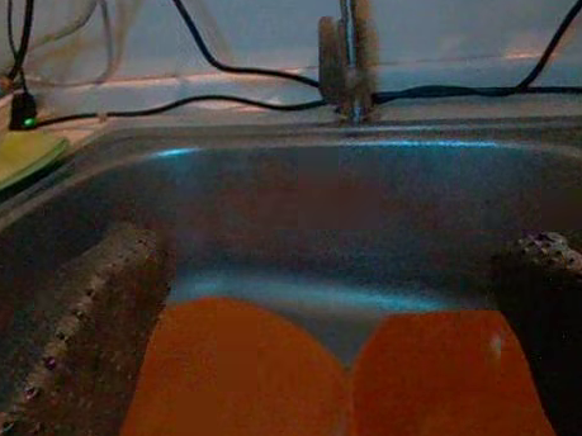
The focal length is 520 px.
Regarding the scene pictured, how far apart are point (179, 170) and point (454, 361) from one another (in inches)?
11.50

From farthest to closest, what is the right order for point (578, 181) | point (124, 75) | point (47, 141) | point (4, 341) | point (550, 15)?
point (124, 75) → point (47, 141) → point (550, 15) → point (578, 181) → point (4, 341)

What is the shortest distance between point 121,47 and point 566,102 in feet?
1.470

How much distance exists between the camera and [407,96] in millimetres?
484

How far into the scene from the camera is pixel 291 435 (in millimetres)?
371

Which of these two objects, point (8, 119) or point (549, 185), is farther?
point (8, 119)

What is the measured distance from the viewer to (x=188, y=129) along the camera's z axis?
509mm

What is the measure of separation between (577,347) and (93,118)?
591 millimetres

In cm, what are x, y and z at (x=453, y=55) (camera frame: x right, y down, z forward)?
(15.2, -15.2, 46.9)

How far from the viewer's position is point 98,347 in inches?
2.79

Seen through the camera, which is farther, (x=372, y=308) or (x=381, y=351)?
(x=372, y=308)

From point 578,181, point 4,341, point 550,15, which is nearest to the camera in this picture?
point 4,341

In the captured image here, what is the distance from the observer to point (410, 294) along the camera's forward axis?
467 millimetres

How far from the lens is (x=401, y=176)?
0.429 metres

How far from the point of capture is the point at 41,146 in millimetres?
484

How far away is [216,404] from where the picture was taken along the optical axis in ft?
1.319

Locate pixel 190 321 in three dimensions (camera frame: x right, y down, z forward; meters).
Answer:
(-0.094, 0.097, 0.484)

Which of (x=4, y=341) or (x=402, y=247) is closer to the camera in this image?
(x=4, y=341)

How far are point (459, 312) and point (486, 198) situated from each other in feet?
0.310

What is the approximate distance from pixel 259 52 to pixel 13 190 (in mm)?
260

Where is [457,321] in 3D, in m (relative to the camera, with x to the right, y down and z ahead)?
(0.134, 0.083, 0.410)

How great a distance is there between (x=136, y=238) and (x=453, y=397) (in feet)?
1.165

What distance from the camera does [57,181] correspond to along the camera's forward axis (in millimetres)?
446
